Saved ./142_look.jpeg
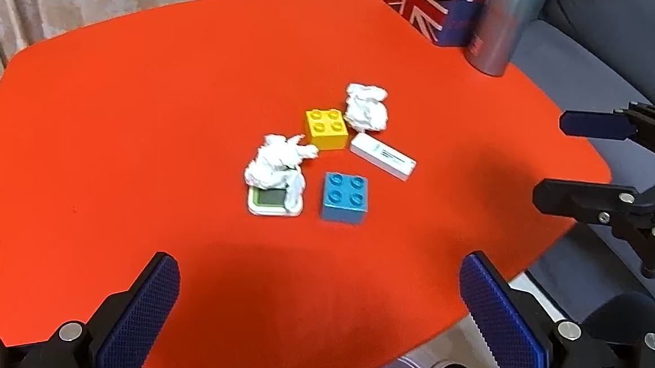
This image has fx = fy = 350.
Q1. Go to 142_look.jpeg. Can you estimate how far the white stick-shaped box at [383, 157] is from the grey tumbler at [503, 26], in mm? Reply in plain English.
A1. Straight-line distance, the grey tumbler at [503, 26] to the white stick-shaped box at [383, 157]: 271 millimeters.

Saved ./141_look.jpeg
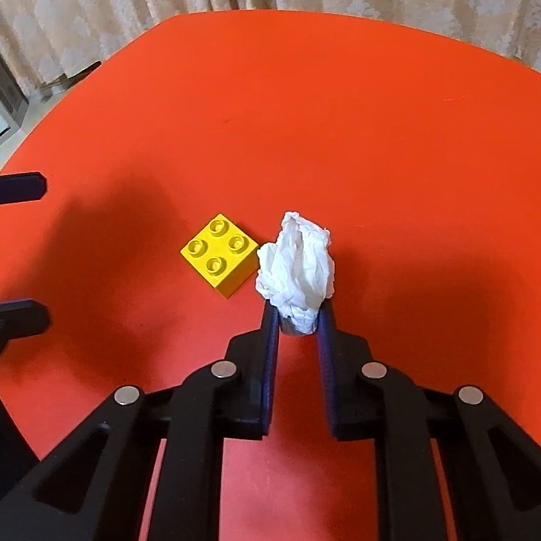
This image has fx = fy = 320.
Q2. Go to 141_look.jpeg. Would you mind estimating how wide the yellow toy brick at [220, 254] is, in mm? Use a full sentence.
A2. From the image, the width of the yellow toy brick at [220, 254] is estimated at 37 millimeters.

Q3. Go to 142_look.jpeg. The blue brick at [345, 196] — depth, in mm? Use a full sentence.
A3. The blue brick at [345, 196] appears at a camera distance of 251 millimeters.

